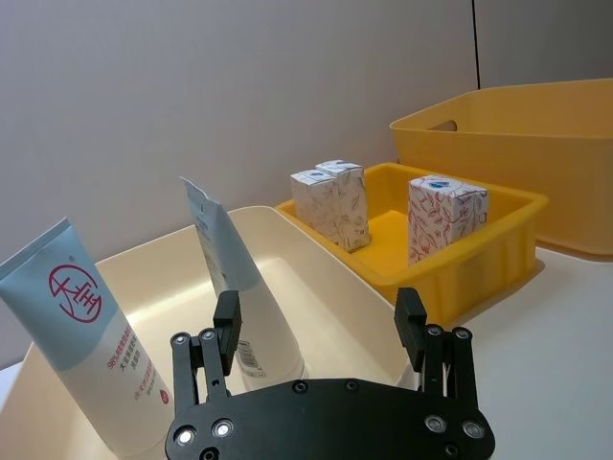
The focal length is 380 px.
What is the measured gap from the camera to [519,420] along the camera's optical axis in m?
0.233

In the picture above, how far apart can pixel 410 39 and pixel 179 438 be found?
1.777 feet

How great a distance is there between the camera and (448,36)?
52.9cm

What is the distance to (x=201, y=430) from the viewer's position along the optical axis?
11.0 centimetres

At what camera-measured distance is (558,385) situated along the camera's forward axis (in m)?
0.246

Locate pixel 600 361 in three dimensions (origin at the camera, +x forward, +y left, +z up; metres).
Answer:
(0.253, -0.200, -0.088)

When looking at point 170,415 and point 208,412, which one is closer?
point 208,412

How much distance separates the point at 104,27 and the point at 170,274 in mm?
277

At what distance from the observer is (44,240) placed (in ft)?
0.722

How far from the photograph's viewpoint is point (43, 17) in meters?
0.355

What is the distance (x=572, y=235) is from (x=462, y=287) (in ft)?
0.439

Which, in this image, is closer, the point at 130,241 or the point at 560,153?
the point at 560,153

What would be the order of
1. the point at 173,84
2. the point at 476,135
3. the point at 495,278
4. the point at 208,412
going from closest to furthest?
the point at 208,412
the point at 495,278
the point at 476,135
the point at 173,84

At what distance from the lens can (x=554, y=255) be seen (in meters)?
0.363

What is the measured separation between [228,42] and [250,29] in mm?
30

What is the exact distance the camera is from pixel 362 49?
1.594 ft

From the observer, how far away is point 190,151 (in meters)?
0.443

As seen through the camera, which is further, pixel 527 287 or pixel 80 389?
pixel 527 287

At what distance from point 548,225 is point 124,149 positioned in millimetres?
448

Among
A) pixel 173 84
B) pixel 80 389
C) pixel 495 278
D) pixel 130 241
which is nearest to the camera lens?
pixel 80 389

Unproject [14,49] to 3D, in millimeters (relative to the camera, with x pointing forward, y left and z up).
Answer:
(354, 275, 172)

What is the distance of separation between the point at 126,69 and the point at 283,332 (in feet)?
1.061

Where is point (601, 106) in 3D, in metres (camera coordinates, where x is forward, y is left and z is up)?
(0.449, -0.357, 0.150)
